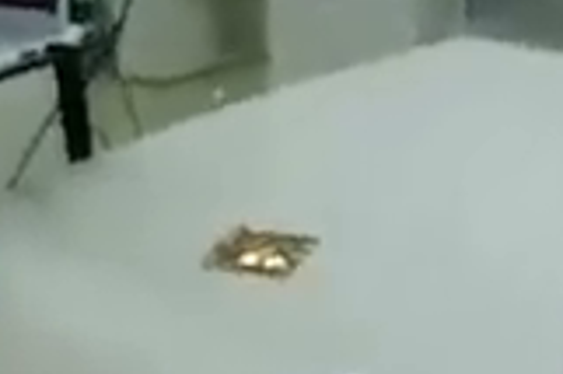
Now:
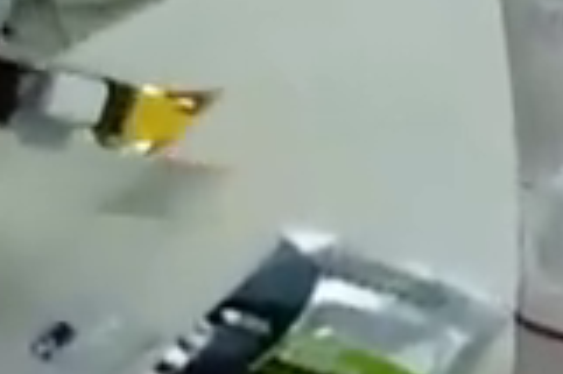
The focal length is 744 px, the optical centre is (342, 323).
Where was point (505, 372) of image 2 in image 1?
out of view
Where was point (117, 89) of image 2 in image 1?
moved
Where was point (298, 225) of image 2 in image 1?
out of view
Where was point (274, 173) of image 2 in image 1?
[326, 314]
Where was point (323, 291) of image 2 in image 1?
out of view
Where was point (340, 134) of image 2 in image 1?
[393, 286]
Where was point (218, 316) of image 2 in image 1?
out of view
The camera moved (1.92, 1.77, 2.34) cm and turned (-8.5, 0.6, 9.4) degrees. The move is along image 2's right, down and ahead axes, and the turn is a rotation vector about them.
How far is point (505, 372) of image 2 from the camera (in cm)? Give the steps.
Match in image 1: out of view, so can't triangulate
Depth by eye ≈ 28.2 cm
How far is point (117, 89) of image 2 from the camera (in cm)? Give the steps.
Match in image 1: it moved, so can't triangulate
Depth by eye ≈ 32.5 cm
